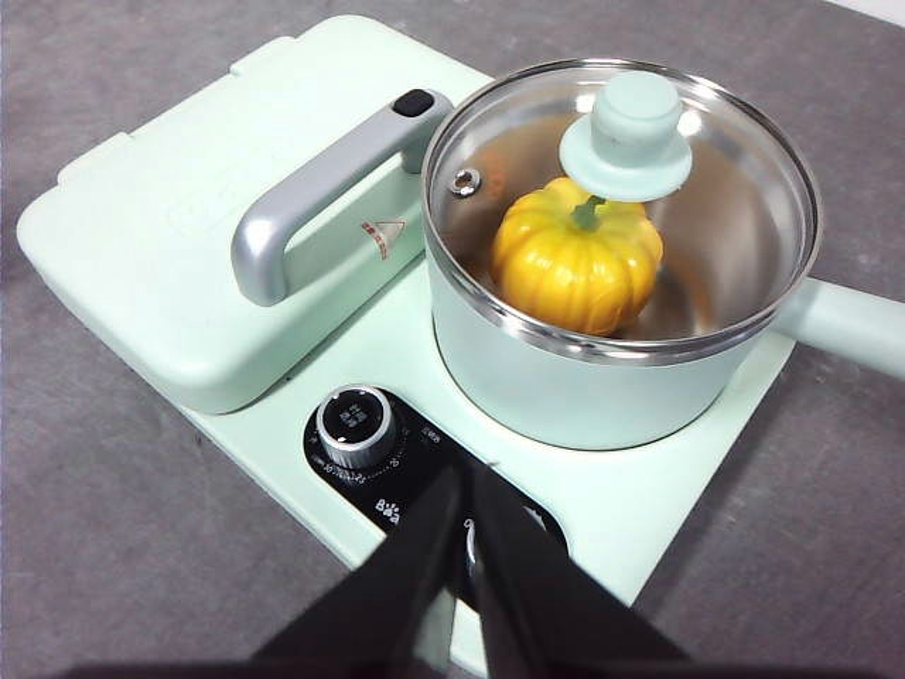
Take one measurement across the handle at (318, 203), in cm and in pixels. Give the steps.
Real size ≈ 13.6 cm
Opposite edges: (237, 280), (436, 92)
Size in the image = √((436 − 237)² + (280 − 92)²) = 274 px
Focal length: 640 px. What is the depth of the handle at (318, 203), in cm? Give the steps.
Distance = focal length × real size ÷ size in the image = 640 × 13.6 ÷ 274 = 31.8 cm
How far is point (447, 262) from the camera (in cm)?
24.1
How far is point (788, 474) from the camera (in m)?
0.34
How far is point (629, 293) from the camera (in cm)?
29.5
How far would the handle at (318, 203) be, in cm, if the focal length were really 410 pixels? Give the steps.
Distance = focal length × real size ÷ size in the image = 410 × 13.6 ÷ 274 = 20.4 cm
